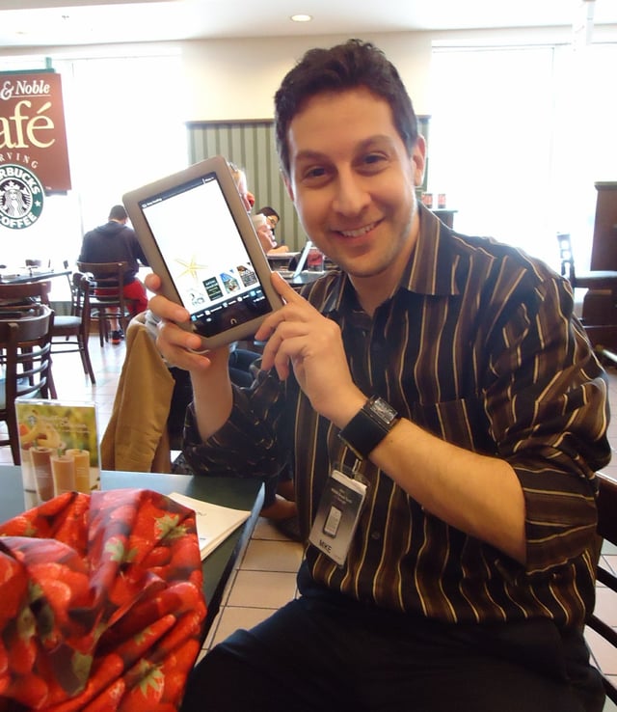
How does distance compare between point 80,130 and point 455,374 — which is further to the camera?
point 80,130

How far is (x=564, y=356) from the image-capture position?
787 millimetres

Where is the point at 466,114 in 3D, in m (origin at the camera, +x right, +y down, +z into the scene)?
(1.88, -2.88, 6.53)

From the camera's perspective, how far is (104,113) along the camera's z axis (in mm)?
7004

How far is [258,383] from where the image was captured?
110 cm

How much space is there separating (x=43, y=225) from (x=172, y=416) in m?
6.11

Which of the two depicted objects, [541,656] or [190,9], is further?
[190,9]

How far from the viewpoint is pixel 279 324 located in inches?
33.4

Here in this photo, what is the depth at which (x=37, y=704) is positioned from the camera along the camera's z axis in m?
0.46

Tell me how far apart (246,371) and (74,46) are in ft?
21.1

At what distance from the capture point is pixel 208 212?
865 millimetres

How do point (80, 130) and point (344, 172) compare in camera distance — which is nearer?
point (344, 172)

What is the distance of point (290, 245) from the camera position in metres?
6.89

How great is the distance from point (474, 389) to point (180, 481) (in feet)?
1.80

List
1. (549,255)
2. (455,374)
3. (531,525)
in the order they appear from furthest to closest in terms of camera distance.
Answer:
(549,255)
(455,374)
(531,525)

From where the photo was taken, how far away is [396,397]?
917mm

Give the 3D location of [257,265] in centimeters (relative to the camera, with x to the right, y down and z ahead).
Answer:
(-8, -14, 88)

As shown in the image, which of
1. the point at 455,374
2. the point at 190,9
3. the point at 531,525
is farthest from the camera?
the point at 190,9

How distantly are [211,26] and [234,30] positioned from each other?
0.93 feet

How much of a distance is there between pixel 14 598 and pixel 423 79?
7139 mm

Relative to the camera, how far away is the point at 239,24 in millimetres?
6141

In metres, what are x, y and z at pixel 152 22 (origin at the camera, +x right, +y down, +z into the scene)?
(-1.71, -3.67, 6.04)

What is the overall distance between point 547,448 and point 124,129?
291 inches
